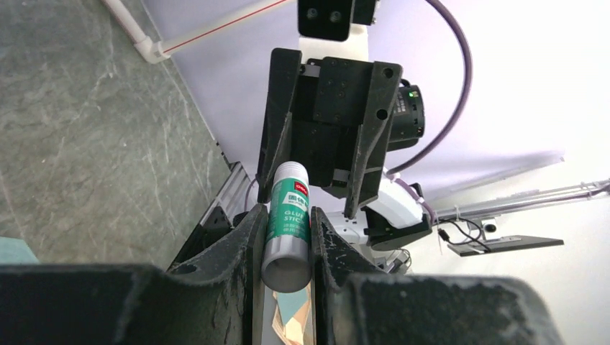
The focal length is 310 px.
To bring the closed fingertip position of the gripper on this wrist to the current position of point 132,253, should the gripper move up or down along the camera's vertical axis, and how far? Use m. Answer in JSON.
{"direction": "down", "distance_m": 0.107}

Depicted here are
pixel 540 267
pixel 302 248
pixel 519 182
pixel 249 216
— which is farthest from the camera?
pixel 540 267

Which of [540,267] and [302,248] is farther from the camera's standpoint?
[540,267]

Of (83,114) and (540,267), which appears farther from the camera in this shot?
(540,267)

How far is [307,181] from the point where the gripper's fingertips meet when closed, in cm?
2.7

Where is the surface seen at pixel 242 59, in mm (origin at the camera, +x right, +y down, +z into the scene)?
(-146, -275, 738)

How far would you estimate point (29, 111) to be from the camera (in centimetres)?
38.9

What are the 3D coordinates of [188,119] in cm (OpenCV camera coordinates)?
(-26.4, -12.5, 70.5)

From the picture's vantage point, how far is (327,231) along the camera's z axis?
0.358 feet

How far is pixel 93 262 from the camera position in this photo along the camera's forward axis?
42.3 cm

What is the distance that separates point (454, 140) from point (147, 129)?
2.424 feet

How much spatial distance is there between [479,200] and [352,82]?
0.859 m

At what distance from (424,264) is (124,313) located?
1.357m

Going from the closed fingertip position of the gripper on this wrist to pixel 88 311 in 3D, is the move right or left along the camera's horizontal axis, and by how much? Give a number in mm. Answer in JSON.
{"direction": "left", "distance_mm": 16}

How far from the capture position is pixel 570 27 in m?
0.671

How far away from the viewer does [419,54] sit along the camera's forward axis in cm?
69.6

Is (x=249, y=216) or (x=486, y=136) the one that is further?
(x=486, y=136)

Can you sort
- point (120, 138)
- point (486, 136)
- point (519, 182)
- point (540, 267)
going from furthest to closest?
point (540, 267) > point (519, 182) > point (486, 136) > point (120, 138)

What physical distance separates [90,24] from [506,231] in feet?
3.703

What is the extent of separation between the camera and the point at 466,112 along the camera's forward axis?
781mm

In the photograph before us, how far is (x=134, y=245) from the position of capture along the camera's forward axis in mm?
493

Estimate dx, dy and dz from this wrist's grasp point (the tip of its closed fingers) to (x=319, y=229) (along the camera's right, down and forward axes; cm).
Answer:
(1.1, 0.3, -3.6)

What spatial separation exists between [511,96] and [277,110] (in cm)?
77.4

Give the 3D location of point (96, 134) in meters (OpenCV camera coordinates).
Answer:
(-0.320, -0.062, 0.474)

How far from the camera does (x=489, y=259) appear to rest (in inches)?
45.87

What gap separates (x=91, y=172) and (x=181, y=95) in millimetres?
311

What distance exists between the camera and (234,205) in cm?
80.3
